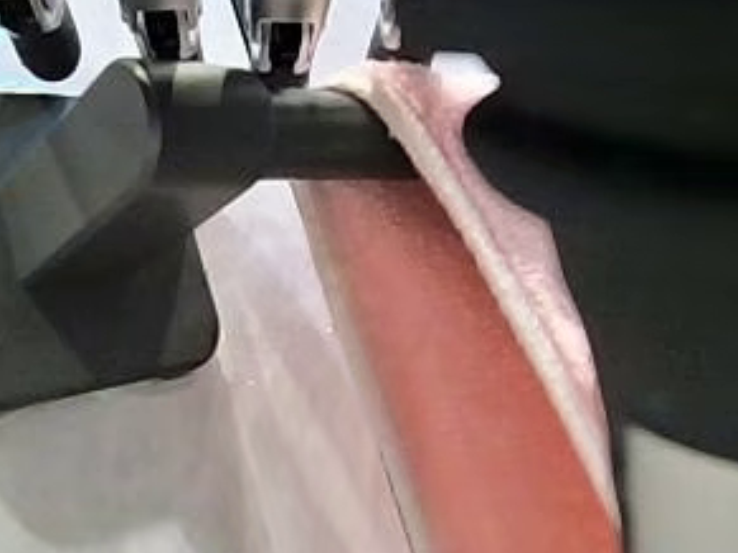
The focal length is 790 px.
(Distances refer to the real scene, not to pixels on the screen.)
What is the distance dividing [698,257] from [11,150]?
0.489 feet

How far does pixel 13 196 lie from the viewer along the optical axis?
157mm

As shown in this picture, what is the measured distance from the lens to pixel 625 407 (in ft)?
0.25

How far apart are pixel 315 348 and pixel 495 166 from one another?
148 mm

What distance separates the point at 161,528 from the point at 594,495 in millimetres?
90

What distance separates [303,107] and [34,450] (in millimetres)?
90

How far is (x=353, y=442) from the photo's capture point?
8.43 inches

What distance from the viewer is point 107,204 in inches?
5.24

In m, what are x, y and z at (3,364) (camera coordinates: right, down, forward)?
(-0.074, 0.018, 0.153)

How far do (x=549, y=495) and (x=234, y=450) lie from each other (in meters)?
0.07

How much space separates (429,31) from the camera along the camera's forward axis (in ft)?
0.22

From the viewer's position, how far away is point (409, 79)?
14.5cm

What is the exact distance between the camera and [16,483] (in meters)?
0.15

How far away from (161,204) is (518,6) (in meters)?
0.09

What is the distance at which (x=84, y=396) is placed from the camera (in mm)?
169

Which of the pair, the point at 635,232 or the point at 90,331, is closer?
the point at 635,232

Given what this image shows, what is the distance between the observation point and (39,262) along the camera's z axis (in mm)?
152

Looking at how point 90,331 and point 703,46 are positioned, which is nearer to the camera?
point 703,46

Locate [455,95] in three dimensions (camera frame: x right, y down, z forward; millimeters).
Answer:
(15, -33, 145)

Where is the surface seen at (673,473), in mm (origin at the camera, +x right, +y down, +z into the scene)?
(26, 17, 77)
